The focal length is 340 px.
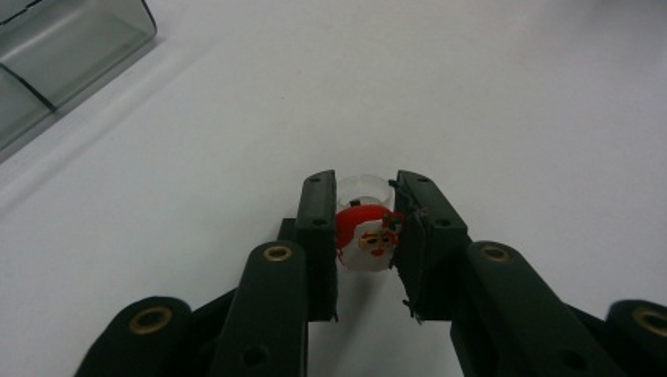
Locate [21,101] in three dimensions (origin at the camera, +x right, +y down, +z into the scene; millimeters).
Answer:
(-126, -35, 137)

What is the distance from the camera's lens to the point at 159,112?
0.510 ft

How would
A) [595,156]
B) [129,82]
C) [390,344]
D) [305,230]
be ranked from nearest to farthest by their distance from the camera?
[305,230], [390,344], [595,156], [129,82]

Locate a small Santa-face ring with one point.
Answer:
(367, 237)

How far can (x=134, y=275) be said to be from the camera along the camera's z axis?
121mm

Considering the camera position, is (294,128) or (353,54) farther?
(353,54)

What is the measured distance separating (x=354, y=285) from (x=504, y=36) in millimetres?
150

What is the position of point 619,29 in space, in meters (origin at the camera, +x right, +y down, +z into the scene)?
(0.150, -0.083, 0.177)

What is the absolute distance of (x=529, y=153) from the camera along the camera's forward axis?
0.469 feet

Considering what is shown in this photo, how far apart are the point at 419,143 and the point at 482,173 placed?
2.8 centimetres

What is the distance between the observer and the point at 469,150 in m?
0.14

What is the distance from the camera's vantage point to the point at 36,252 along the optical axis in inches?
4.95

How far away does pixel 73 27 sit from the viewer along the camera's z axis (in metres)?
0.18

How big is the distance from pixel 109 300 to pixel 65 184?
56 millimetres

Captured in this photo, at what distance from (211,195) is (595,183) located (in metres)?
0.15

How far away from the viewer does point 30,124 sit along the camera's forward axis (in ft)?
0.48

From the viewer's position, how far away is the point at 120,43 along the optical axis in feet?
0.54

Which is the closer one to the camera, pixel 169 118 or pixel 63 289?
pixel 63 289
